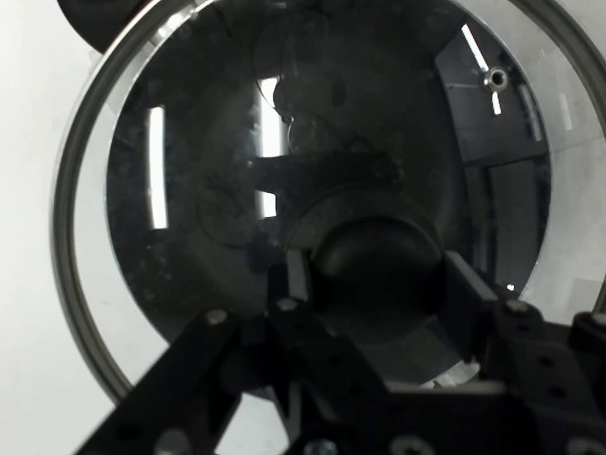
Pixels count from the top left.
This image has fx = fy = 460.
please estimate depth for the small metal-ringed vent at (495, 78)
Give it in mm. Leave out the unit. 204
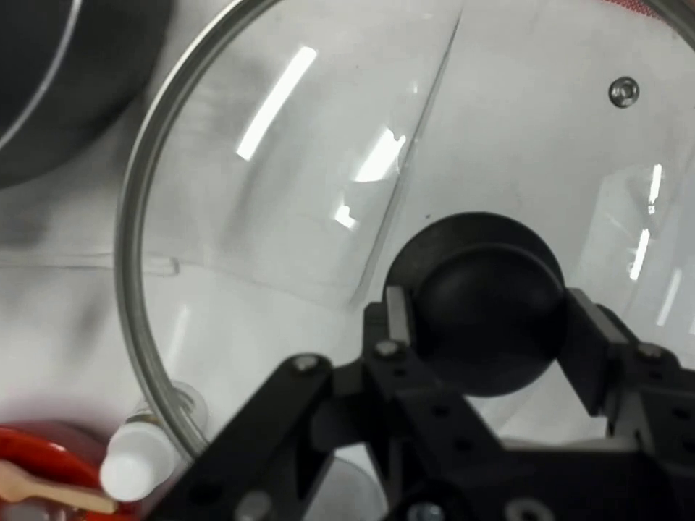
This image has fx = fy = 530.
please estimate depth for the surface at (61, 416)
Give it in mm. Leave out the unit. 371
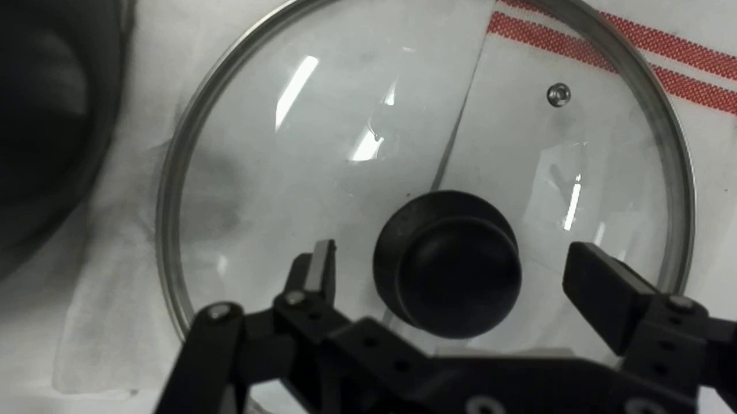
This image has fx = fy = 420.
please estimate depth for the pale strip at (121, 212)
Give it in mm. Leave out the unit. 199
